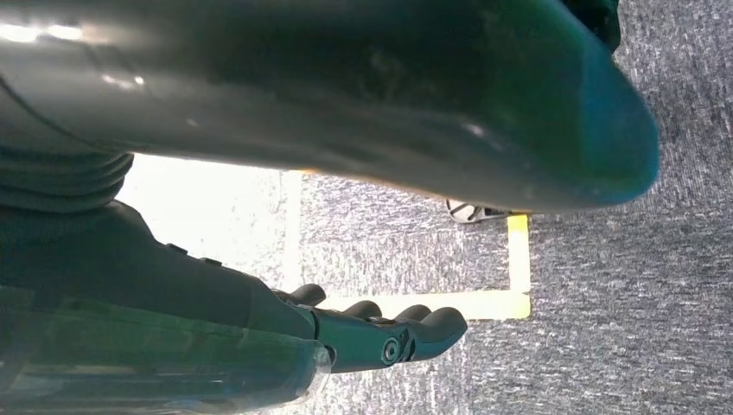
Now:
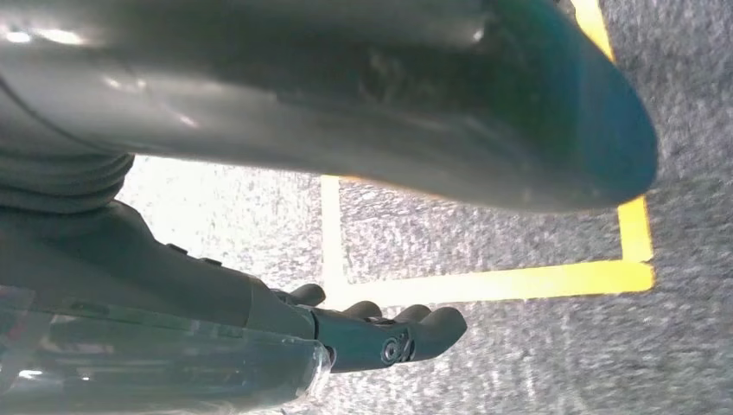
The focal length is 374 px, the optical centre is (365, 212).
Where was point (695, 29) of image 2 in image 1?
out of view
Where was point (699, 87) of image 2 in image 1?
out of view
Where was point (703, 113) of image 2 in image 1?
out of view
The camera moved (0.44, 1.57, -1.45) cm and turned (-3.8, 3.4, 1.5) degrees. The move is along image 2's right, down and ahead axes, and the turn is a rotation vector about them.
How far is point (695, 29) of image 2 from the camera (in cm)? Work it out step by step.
In image 1: out of view, so can't triangulate
Depth by eye ≈ 47.5 cm
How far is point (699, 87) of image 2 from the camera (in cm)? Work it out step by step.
In image 1: out of view, so can't triangulate
Depth by eye ≈ 46.2 cm
